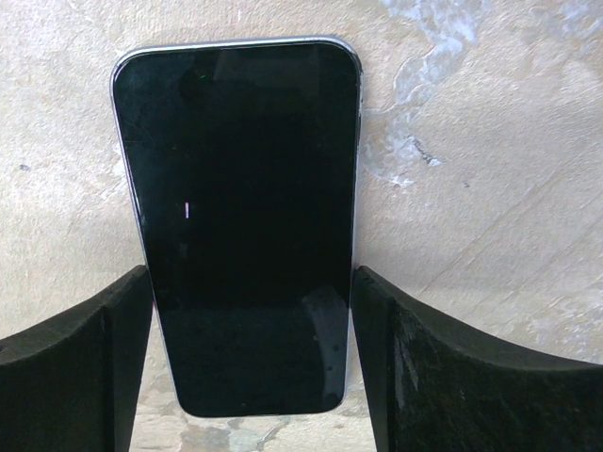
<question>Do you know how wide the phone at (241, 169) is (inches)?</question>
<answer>About 2.8 inches</answer>
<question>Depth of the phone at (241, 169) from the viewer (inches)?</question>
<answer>About 5.0 inches</answer>
